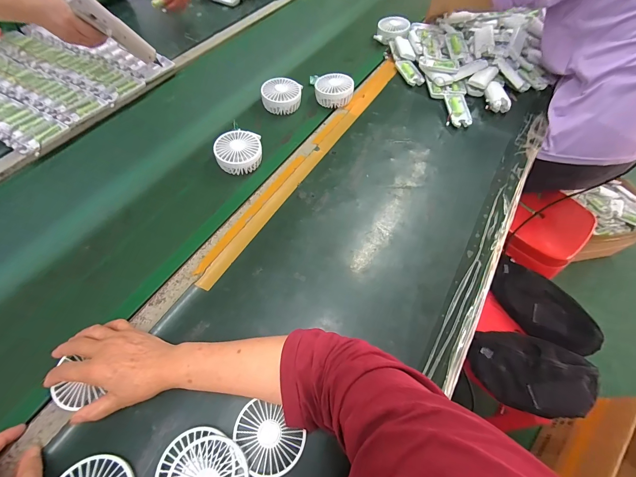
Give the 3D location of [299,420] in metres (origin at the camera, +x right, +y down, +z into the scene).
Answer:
(-0.022, 0.215, 0.349)

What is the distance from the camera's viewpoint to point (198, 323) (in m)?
0.430

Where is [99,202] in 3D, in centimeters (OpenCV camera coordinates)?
(-39.2, -6.4, 53.0)

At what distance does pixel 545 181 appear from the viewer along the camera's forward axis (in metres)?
0.769

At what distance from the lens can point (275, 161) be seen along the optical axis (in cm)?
59.9

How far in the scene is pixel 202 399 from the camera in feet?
1.253

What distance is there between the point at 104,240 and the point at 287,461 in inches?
17.21

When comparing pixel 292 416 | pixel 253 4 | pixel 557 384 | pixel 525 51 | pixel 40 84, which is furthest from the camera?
pixel 253 4

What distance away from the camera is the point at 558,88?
743mm

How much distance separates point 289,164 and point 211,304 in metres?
0.308

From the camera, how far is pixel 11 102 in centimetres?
63.9

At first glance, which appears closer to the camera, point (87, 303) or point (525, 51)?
point (87, 303)

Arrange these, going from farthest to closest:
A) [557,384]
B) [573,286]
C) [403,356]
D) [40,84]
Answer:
[573,286] → [40,84] → [557,384] → [403,356]

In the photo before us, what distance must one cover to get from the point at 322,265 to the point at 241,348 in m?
0.184

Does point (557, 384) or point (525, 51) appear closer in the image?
point (557, 384)

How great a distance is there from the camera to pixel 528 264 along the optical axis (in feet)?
2.876

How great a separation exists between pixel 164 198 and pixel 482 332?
741 mm

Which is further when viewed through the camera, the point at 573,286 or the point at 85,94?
the point at 573,286

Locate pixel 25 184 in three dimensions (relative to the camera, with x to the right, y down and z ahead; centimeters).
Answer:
(-54.4, -10.1, 55.0)

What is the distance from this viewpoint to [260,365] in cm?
36.5

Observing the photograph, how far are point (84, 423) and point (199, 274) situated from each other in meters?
0.220

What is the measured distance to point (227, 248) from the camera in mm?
491

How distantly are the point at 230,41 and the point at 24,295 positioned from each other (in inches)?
31.37
